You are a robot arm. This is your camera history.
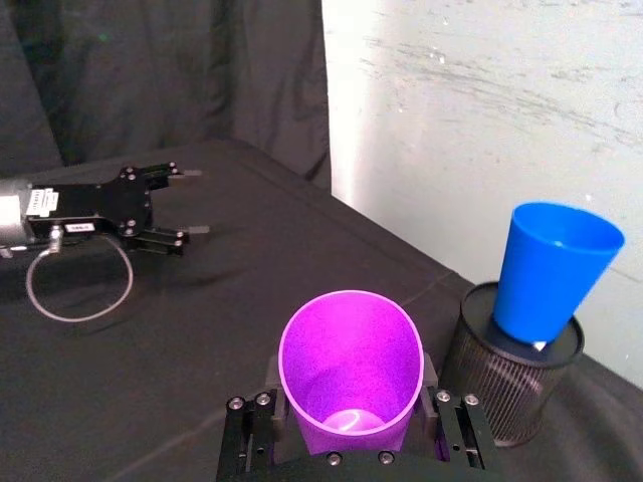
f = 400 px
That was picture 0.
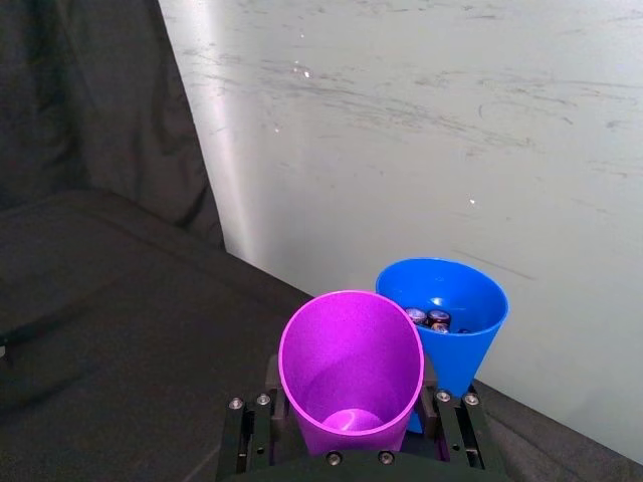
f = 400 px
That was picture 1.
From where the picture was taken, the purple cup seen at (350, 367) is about 17.7 centimeters away.
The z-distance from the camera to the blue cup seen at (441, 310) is 23.5 centimeters.
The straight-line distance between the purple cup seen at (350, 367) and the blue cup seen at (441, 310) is 8.3 centimeters.
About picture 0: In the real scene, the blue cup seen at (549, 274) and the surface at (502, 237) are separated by 54.0 centimeters, point to point.
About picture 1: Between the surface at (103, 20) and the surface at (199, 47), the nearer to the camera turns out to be the surface at (103, 20).
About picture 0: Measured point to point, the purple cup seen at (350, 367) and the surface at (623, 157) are 56.3 centimeters apart.
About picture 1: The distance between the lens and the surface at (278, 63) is 70.9 centimeters.
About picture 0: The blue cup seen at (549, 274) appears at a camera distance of 23.3 centimeters.
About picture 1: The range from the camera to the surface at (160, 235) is 58.1 centimeters.
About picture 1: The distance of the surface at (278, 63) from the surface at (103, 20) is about 29.6 centimeters.
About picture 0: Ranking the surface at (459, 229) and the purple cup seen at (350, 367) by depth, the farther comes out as the surface at (459, 229).
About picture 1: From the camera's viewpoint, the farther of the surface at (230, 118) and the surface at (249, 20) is the surface at (230, 118).
